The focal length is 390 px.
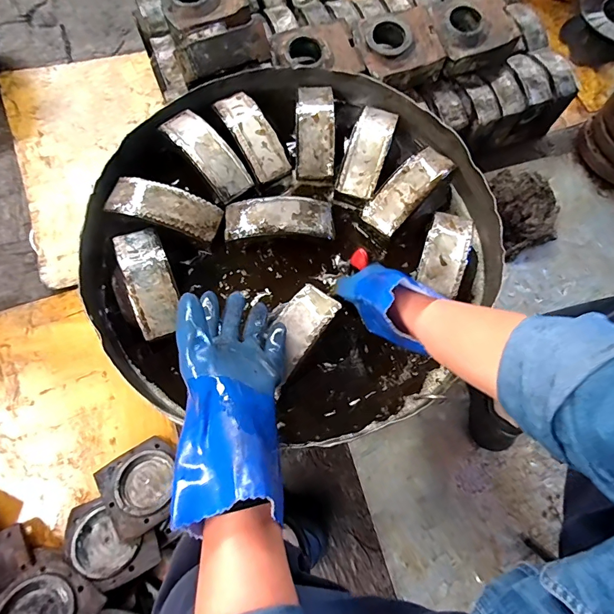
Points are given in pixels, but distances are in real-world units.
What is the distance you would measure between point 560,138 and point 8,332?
151.3 cm

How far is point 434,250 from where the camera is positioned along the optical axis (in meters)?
0.55

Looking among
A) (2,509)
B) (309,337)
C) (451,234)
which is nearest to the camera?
(309,337)

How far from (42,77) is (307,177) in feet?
3.49

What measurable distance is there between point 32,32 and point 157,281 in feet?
4.24

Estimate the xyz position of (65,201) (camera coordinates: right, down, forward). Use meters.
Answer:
(-0.647, -0.281, 1.048)

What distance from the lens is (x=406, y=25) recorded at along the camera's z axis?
2.910ft

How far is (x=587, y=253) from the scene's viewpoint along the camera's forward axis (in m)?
1.01

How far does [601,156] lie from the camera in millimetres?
1003

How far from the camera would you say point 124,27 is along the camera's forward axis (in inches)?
49.49

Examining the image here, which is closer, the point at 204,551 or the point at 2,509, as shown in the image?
the point at 204,551

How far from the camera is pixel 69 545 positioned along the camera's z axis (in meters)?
0.77

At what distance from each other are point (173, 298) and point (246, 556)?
0.33 metres

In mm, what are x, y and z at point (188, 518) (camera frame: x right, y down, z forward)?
(-89, 159, 294)

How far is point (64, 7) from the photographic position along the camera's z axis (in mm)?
1267

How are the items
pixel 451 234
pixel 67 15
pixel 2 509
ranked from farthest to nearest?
1. pixel 67 15
2. pixel 2 509
3. pixel 451 234

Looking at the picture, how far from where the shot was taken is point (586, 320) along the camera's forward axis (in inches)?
12.23

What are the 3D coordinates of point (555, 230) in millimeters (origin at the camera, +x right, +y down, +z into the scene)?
(631, -195, 995)

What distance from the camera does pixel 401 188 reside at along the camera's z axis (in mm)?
575

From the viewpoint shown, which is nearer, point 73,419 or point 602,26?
point 73,419

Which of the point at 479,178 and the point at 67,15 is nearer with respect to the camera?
the point at 479,178

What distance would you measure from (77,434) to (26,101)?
3.152 feet

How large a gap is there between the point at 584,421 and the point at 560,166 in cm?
100.1
